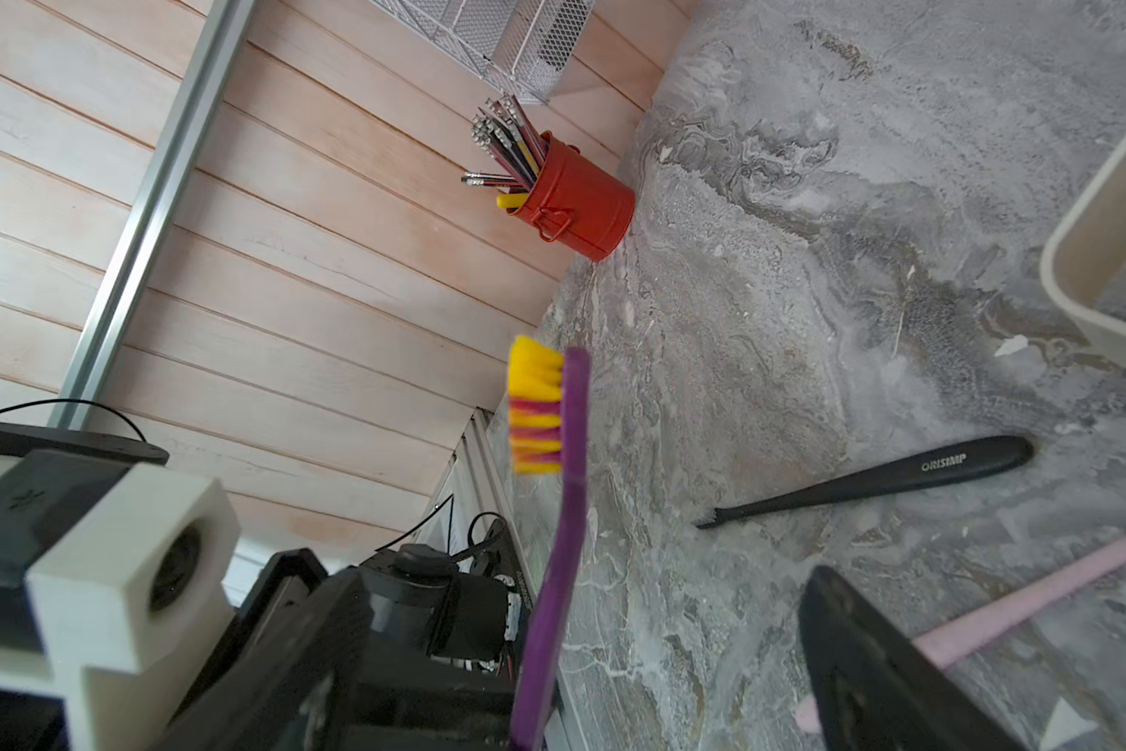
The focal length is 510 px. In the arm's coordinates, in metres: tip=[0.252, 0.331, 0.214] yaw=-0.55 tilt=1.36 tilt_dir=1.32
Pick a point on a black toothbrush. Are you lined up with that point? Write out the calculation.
Black toothbrush: at (973, 459)
Going straight down, the gripper lands at: (1048, 705)
Error right in the picture ≈ 0.017 m, ignoring height (the point only appears left of the landing spot because of the viewpoint)
Error up in the picture ≈ 0.079 m
Picture right, in the arm's axes = (cos(yaw), sin(yaw)) = (cos(-0.55), sin(-0.55)) = (0.853, -0.523)
Picture up, in the arm's axes = (-sin(yaw), cos(yaw)) = (0.523, 0.853)
Move = error right · picture right + error up · picture up = 0.017 · (0.853, -0.523) + 0.079 · (0.523, 0.853) = (0.056, 0.058) m
New position = tip + move = (0.252, 0.331) + (0.056, 0.058) = (0.308, 0.389) m
Length of the move = √(0.056² + 0.058²) = 0.081 m
Lined up (within 0.02 m)? 0.081 ≥ 0.02, so no
